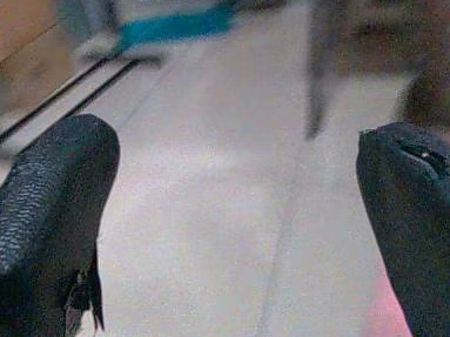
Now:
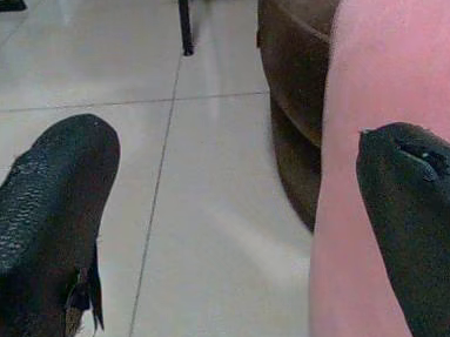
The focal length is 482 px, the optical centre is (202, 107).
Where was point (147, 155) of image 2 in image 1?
[266, 239]
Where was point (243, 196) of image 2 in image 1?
[356, 302]
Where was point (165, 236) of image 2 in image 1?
[277, 328]
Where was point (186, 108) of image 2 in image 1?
[306, 195]
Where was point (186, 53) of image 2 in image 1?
[310, 133]
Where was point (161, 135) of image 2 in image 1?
[281, 220]
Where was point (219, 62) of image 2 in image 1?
[342, 148]
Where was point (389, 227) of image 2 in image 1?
on the gripper
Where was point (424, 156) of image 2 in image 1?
on the gripper
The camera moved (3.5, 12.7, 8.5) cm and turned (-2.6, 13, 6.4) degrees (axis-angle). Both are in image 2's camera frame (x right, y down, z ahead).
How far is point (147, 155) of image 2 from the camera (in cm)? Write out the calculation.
In image 1: (266, 239)
Lens distortion: small
Without the rotation = (266, 239) rotated by (2.6, -13, -6.4) degrees = (169, 213)
Disparity in y = 213 - 155 = 58 px
Pixels from centre = 213 - 107 = 106 px
Depth = (focal length × move down - pixels from centre × move ahead) / disparity = (482 × 12.7 - 106 × 8.5) / 58 = (6121.4 - 901) / 58 = 5220.4 / 58 = 90.0 cm
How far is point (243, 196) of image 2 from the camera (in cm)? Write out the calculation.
In image 1: (356, 302)
Lens distortion: small
Without the rotation = (356, 302) rotated by (2.6, -13, -6.4) degrees = (258, 257)
Disparity in y = 257 - 196 = 61 px
Pixels from centre = 257 - 107 = 150 px
Depth = (focal length × move down - pixels from centre × move ahead) / disparity = (482 × 12.7 - 150 × 8.5) / 61 = (6121.4 - 1275) / 61 = 4846.4 / 61 = 79.4 cm
